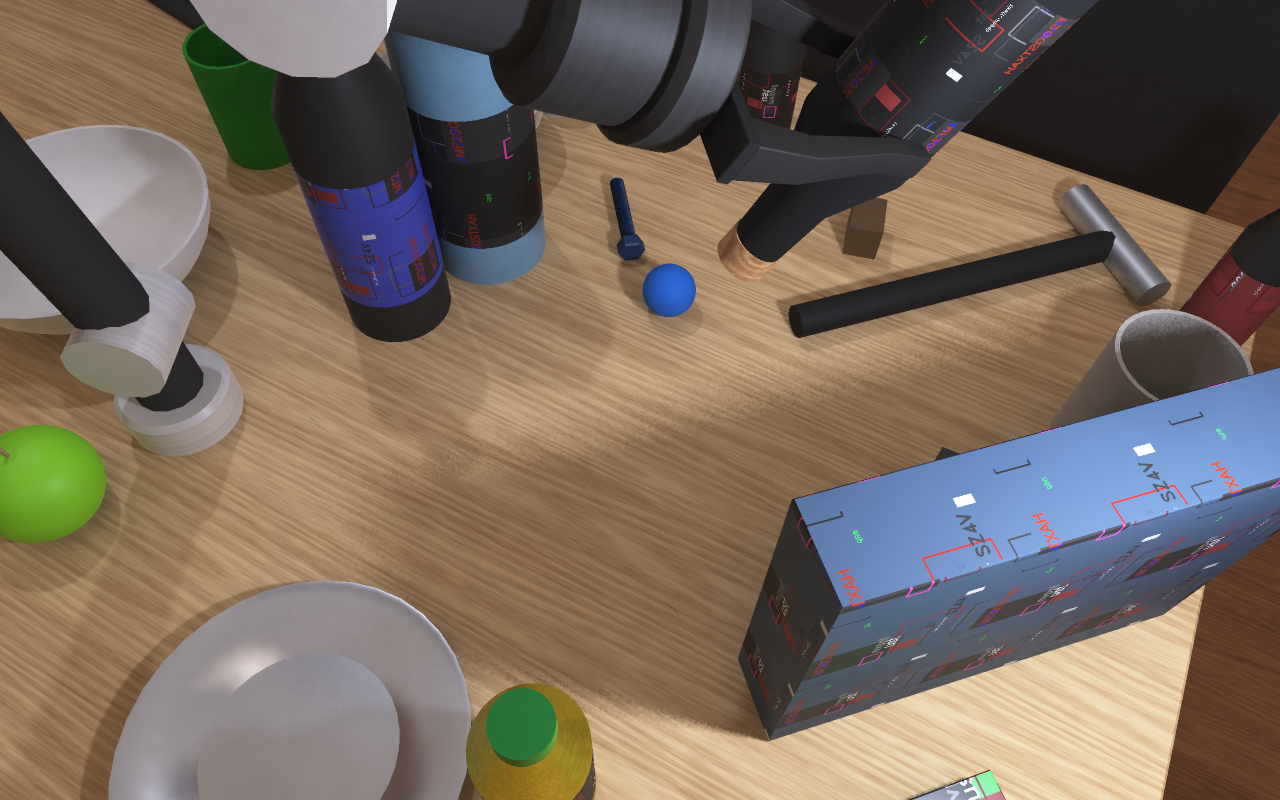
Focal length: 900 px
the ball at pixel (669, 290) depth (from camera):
26 inches
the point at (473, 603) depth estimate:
22 inches
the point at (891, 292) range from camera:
26 inches
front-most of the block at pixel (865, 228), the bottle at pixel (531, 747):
the bottle
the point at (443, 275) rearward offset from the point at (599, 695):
5 inches
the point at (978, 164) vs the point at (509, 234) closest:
the point at (509, 234)
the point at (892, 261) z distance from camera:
28 inches
